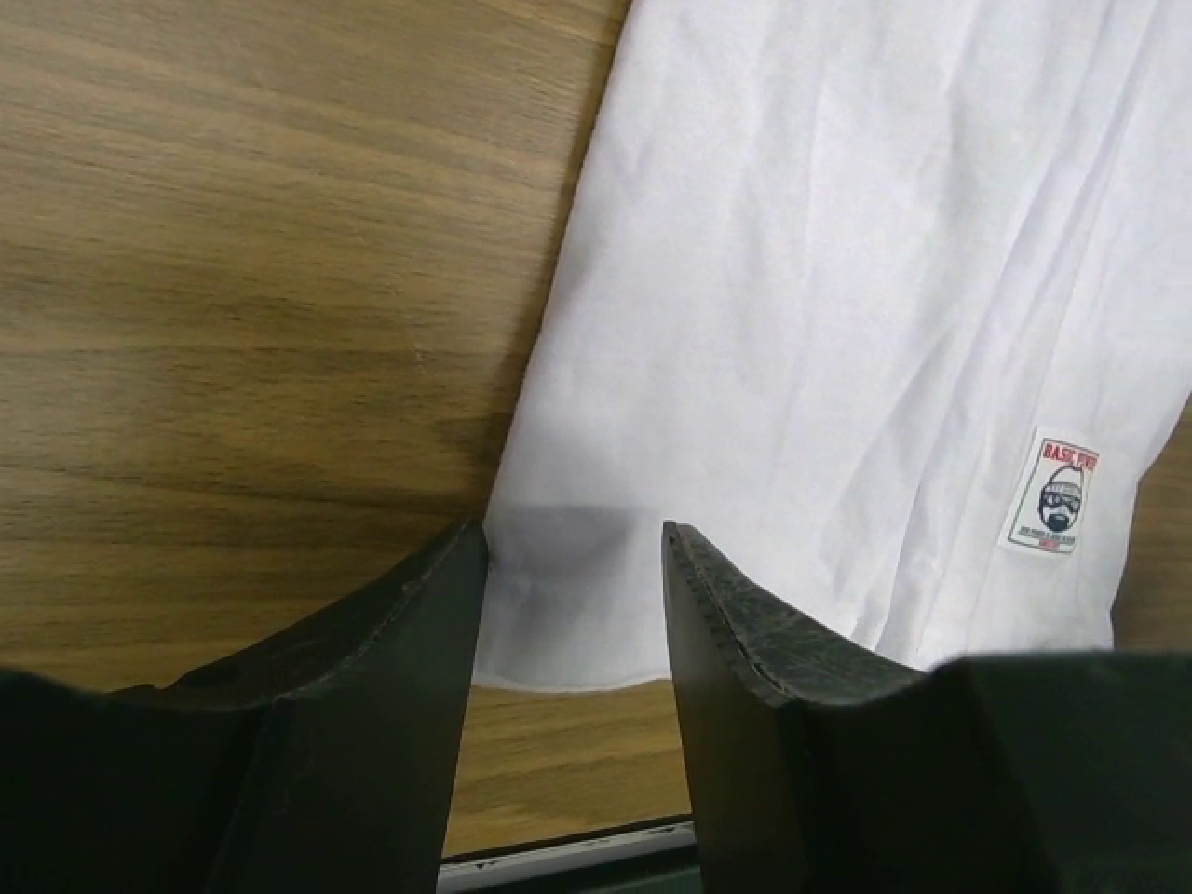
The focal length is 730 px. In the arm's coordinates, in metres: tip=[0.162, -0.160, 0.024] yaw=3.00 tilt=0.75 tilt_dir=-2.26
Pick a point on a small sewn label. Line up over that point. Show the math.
Small sewn label: pixel (1055, 494)
Going straight down, the gripper lands at: (543, 512)
Gap right in the picture ≈ 0.178 m
Gap up in the picture ≈ -0.022 m (measured parallel to the ground, though from here the point appears above the landing spot)
Picture right, in the arm's axes = (cos(yaw), sin(yaw)) = (cos(3.00), sin(3.00)) = (-0.990, 0.141)
Picture up, in the arm's axes = (-sin(yaw), cos(yaw)) = (-0.141, -0.990)
Move = gap right · picture right + gap up · picture up = 0.178 · (-0.990, 0.141) + (-0.022) · (-0.141, -0.990) = (-0.173, 0.047) m
Target = tip + move = (0.162, -0.160) + (-0.173, 0.047) = (-0.011, -0.113) m
Length of the move = √((-0.173)² + 0.047²) = 0.179 m
Lined up before moving (within 0.02 m)? 0.179 ≥ 0.02, so no
